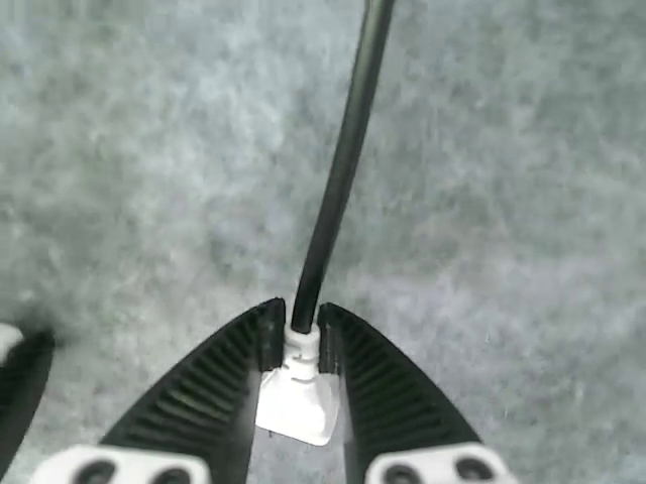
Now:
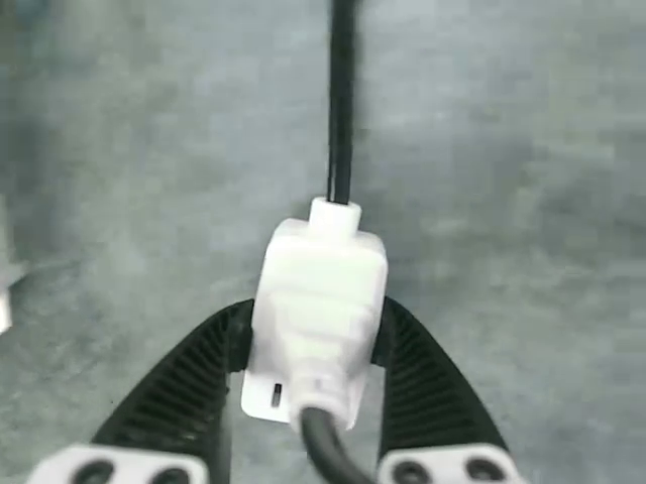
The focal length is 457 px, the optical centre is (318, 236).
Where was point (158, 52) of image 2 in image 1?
out of view
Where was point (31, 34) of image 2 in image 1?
out of view
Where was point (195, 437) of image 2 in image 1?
on the gripper
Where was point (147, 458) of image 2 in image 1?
on the gripper
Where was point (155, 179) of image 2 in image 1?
out of view
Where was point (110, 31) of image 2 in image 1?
out of view
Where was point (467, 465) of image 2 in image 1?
on the gripper
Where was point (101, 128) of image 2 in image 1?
out of view
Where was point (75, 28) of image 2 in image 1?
out of view
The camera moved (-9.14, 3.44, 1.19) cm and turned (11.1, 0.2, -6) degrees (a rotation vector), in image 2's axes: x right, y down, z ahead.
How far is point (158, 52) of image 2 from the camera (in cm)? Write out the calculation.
Match in image 1: out of view, so can't triangulate
Depth ≈ 12.5 cm
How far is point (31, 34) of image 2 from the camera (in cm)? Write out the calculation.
Match in image 1: out of view, so can't triangulate
Depth ≈ 12.6 cm
